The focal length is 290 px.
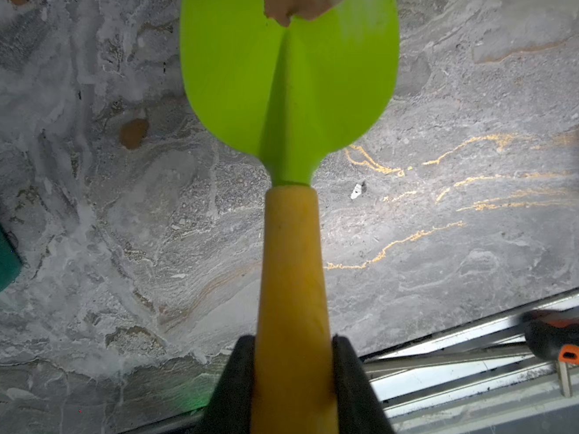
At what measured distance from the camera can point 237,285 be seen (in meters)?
0.234

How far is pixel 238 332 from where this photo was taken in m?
0.249

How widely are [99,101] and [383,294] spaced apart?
23.6 cm

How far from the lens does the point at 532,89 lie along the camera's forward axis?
0.541ft

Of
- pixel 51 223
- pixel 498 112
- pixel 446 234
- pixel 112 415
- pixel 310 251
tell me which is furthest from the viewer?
pixel 112 415

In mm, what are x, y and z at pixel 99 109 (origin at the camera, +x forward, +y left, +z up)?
(198, 128, 69)

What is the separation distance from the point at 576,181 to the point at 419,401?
0.192m

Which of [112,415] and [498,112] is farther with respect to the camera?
[112,415]

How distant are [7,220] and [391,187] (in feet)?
0.953

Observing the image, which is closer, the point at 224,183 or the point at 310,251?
the point at 310,251

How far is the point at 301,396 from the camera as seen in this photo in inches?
2.85

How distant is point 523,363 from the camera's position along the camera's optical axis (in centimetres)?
22.9

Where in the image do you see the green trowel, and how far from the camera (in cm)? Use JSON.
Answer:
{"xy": [286, 77], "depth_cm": 9.3}

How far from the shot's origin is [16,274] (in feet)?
0.790

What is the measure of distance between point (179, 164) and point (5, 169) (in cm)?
13.3

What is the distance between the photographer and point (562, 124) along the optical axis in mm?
170

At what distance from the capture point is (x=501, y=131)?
0.175 m

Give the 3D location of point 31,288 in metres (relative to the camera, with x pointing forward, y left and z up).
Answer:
(0.257, 0.212, -0.054)
